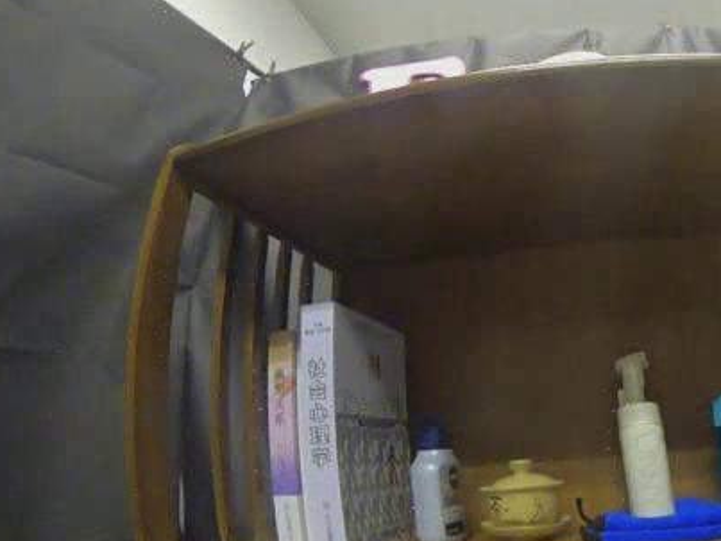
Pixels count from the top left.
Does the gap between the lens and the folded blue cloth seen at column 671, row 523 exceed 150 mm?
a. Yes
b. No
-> a
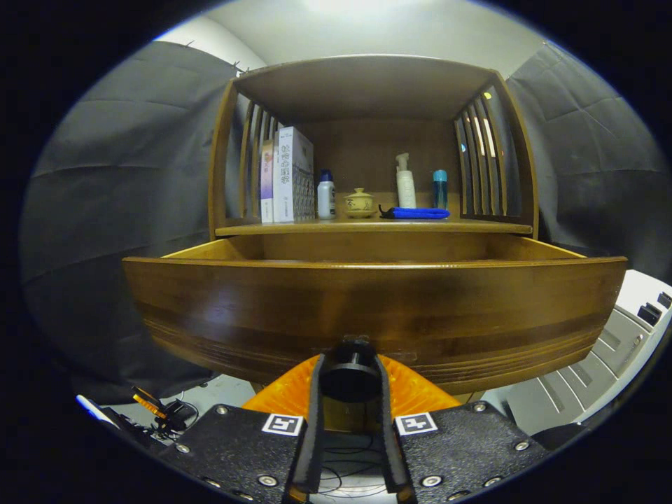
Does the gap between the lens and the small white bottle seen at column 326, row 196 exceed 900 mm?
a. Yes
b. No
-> b
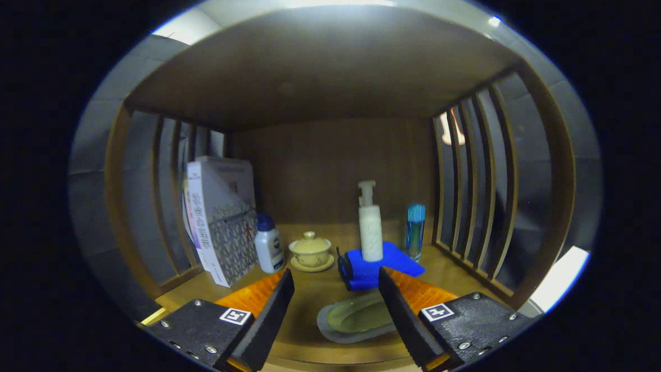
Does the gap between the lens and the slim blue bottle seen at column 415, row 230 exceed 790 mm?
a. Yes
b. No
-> b
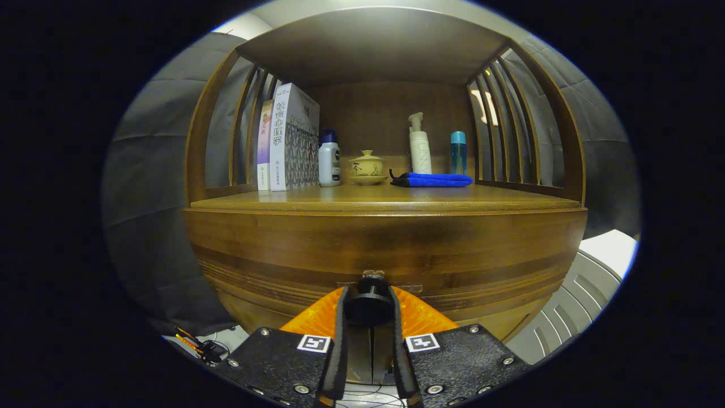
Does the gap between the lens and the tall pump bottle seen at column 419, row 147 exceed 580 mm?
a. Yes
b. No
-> b
